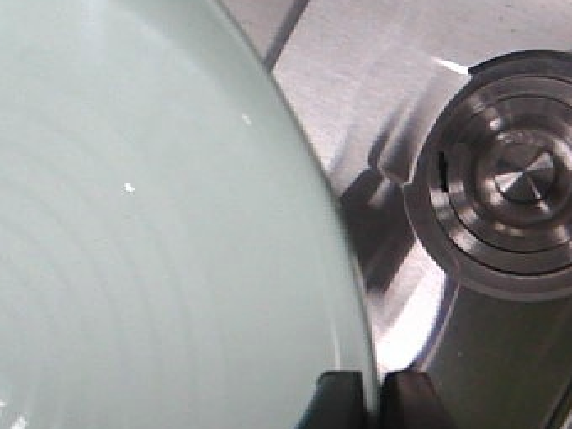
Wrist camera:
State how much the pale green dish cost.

Can't tell from the photo.

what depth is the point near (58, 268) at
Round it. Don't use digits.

sixteen centimetres

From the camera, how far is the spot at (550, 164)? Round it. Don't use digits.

forty-three centimetres

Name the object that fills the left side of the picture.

A pale green round dish.

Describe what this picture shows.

A large, pale green, glossy round dish fills the left side, next to a shiny metal surface with a round, ringed metal fitting on the right, and dark gripper tips show at the bottom edge.

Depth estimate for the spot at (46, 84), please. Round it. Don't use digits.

sixteen centimetres

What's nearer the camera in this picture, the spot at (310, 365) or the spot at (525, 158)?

the spot at (310, 365)

